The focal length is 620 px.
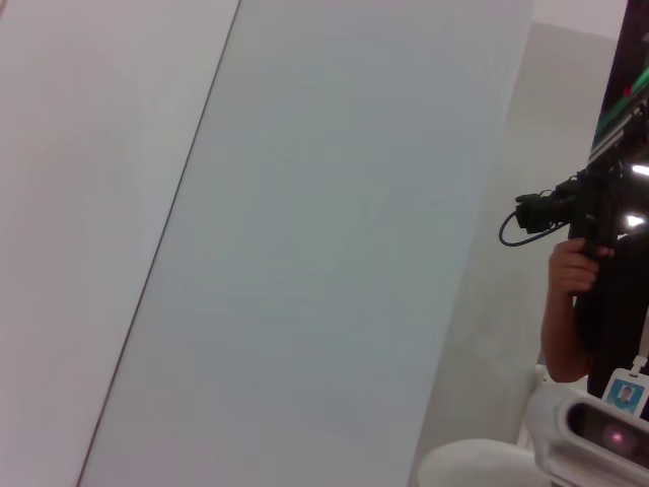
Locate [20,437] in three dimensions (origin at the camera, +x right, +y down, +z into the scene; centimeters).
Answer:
(-28.5, 18.4, 59.9)

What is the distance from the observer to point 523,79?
1.503 m

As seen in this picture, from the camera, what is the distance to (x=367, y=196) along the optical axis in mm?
759

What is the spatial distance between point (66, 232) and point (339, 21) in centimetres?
42.6

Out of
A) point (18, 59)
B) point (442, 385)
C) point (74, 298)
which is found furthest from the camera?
point (442, 385)

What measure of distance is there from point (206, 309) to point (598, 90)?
3.863ft

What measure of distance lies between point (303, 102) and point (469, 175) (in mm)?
224

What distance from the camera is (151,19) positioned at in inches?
25.10

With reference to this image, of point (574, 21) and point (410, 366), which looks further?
point (574, 21)

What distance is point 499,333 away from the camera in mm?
1377

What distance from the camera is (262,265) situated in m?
0.763

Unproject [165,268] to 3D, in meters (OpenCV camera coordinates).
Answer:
(-0.189, 0.028, 0.771)

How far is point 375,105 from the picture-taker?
2.532 feet

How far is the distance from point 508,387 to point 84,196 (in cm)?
104.7

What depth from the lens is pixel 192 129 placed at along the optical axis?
77.8cm

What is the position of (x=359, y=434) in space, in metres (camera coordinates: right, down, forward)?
(0.049, 0.220, 0.725)

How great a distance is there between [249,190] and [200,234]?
84mm

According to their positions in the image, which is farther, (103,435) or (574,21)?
(574,21)

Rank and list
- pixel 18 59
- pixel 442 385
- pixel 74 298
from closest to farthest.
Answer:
pixel 18 59 < pixel 74 298 < pixel 442 385

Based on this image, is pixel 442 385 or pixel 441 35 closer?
pixel 441 35

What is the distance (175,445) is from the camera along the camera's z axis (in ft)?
2.440

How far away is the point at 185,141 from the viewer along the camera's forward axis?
30.29 inches

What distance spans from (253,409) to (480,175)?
394mm
